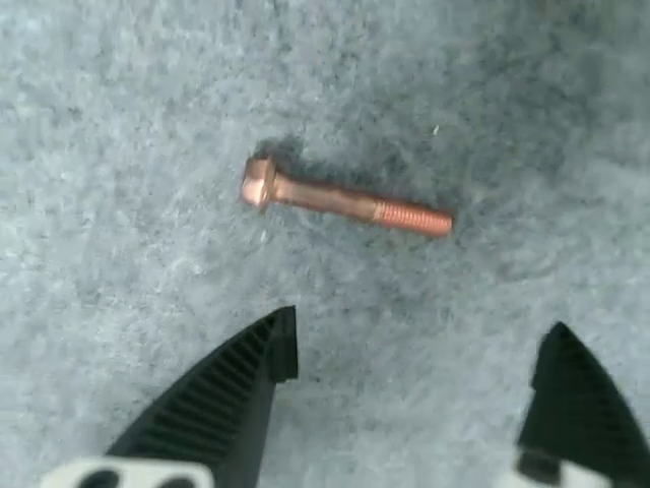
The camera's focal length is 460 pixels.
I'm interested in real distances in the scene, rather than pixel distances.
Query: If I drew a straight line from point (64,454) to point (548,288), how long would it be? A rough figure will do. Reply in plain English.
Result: In the real scene, point (64,454) and point (548,288) are separated by 213 millimetres, point to point.
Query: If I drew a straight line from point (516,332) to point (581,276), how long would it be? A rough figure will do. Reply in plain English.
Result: In the real scene, point (516,332) and point (581,276) are separated by 34 millimetres, point to point.
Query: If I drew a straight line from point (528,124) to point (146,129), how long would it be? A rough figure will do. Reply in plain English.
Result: In the real scene, point (528,124) and point (146,129) are separated by 128 millimetres, point to point.
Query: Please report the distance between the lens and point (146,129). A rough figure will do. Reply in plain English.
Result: The camera sees point (146,129) at a depth of 152 millimetres.
